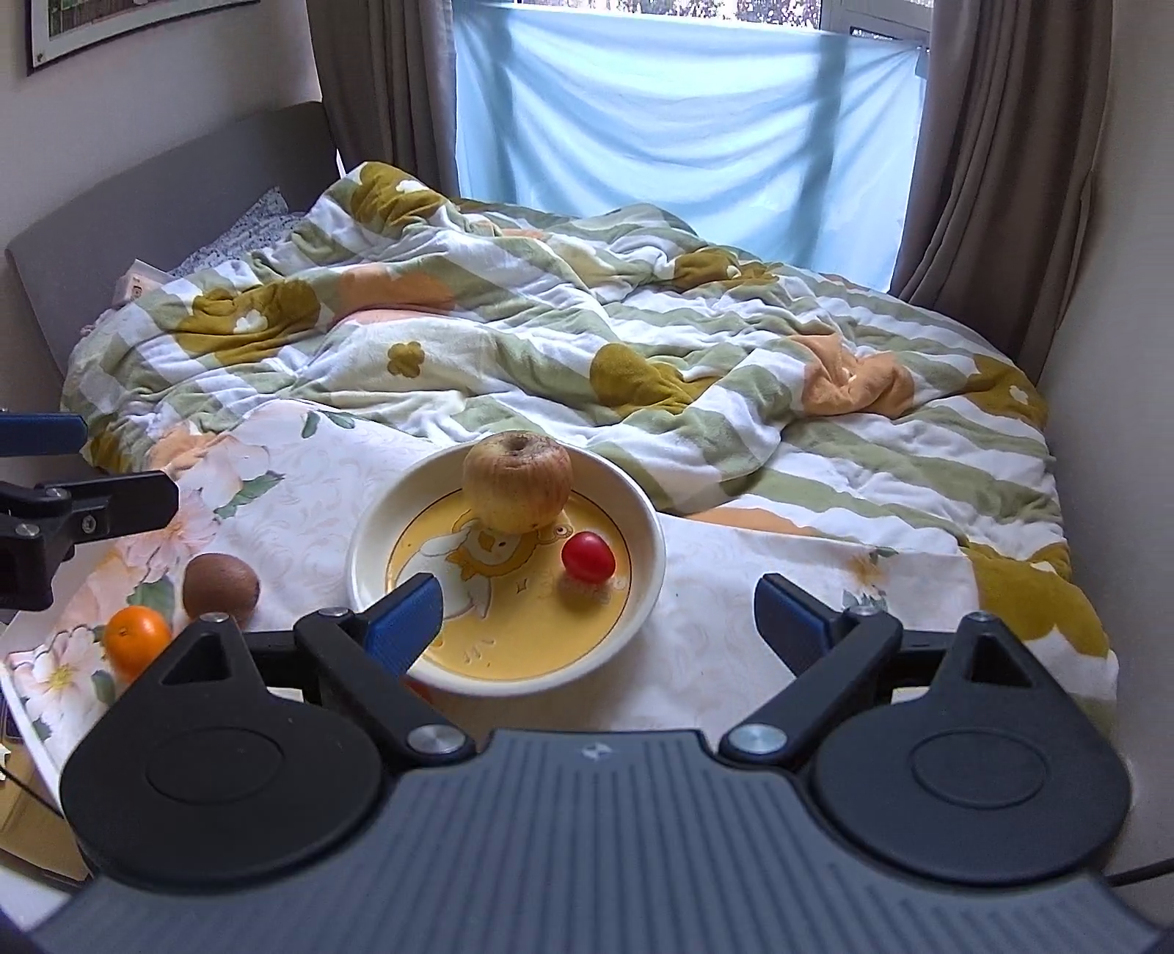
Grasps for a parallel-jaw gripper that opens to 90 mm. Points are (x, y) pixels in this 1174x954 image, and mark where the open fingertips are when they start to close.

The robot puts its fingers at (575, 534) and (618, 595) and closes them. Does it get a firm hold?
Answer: No

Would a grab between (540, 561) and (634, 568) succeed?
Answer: No

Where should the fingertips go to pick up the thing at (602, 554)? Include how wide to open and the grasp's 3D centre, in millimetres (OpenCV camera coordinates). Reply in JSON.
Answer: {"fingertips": [[552, 589], [621, 543]], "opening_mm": 56, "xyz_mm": [-4, 72, 342]}

